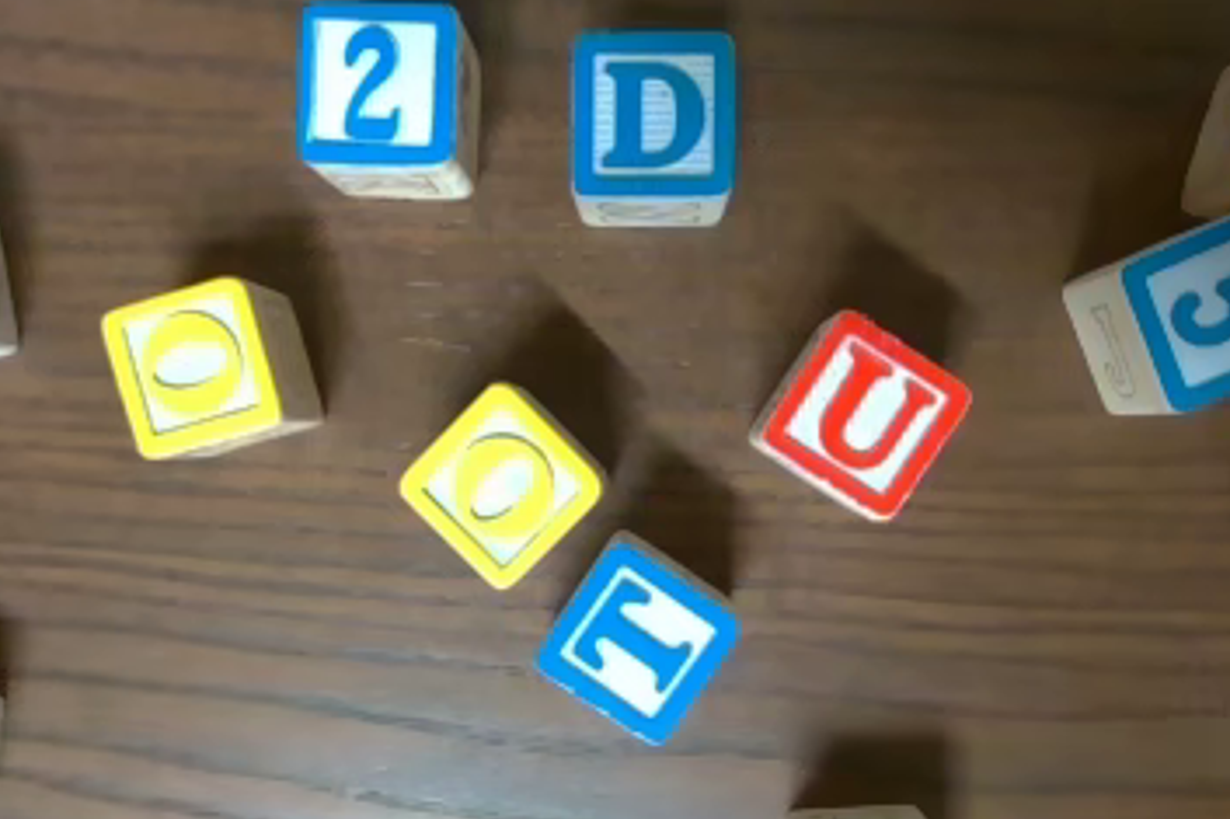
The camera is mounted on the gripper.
Does the red-faced cube @ (862,419) come in narrower than 2.6 inches?
=> yep
With the red-faced cube @ (862,419) as the goal, is the required motion of the yellow cube @ (506,482) to the left or to the right in the image?
=> right
Fingers open to 0.6 inches. Is the yellow cube @ (506,482) narrow enough for them?
=> nope
